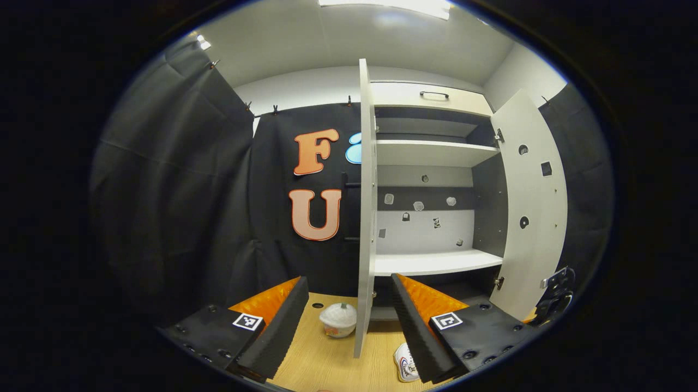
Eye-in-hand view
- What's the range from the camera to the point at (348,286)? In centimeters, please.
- approx. 90.7 centimeters
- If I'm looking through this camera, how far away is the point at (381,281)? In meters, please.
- approx. 0.669 meters
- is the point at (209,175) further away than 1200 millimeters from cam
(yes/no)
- no
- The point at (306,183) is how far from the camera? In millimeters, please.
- approx. 989 millimeters
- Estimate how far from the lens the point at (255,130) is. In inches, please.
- approx. 41.8 inches
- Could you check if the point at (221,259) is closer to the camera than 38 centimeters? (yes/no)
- no
